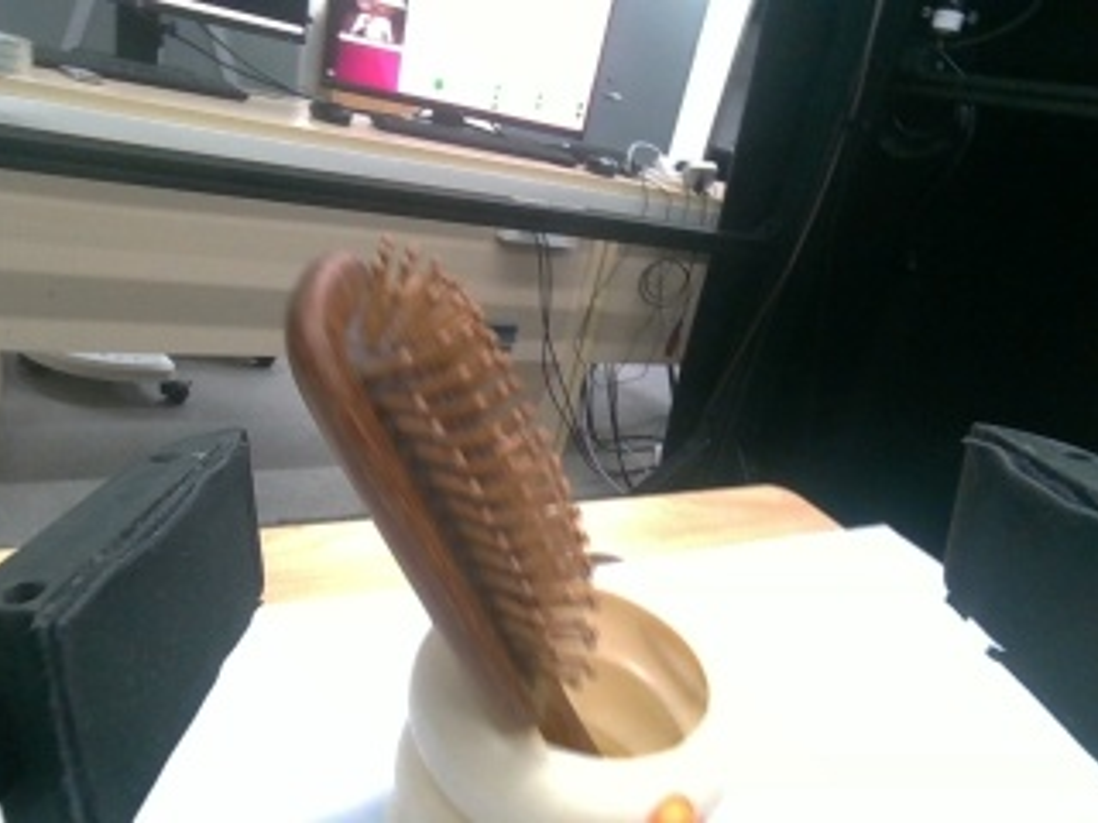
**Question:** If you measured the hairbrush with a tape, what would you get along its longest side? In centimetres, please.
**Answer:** 11.7 cm

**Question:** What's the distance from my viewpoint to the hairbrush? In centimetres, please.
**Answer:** 15.2 cm

